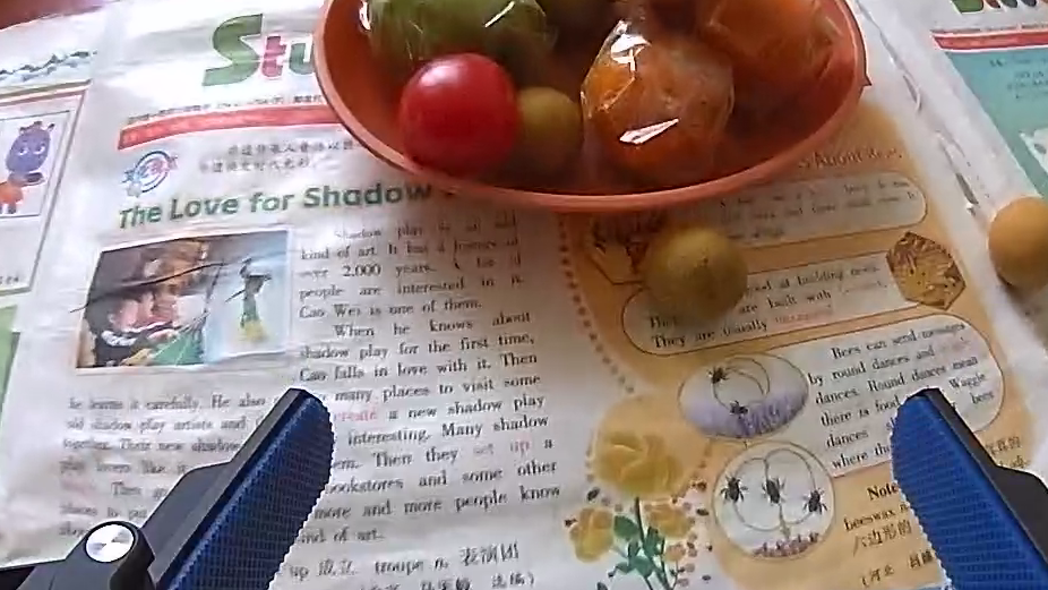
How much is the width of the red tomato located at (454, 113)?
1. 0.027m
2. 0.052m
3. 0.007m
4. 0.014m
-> 1
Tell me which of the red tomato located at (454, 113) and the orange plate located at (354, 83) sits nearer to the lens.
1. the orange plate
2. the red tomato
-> 2
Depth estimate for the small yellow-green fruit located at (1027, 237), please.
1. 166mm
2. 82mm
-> 1
